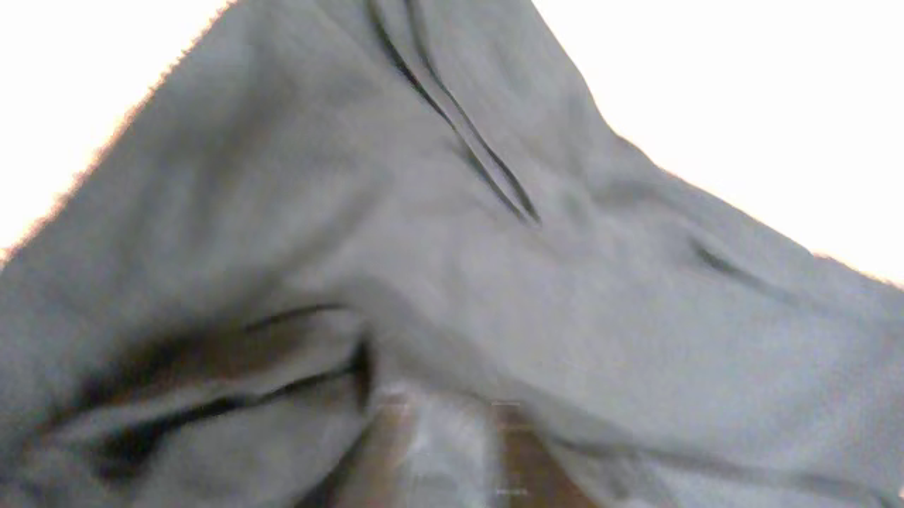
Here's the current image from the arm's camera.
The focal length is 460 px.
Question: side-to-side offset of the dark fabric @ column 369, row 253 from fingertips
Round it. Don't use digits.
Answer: four centimetres left

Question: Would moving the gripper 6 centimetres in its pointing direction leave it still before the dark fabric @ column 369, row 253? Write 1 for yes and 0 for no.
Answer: 1

